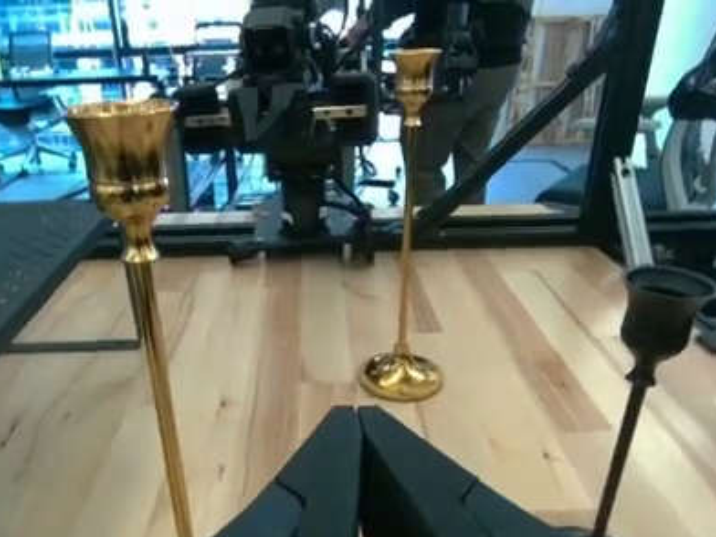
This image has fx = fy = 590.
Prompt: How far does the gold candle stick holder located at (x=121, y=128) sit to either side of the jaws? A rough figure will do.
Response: left by 6 centimetres

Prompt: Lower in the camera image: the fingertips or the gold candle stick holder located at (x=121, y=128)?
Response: the fingertips

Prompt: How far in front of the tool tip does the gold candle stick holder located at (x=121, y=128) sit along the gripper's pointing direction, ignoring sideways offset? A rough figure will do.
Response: approximately 7 centimetres

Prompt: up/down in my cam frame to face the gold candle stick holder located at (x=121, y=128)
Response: up

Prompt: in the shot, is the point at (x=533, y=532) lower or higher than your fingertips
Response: lower

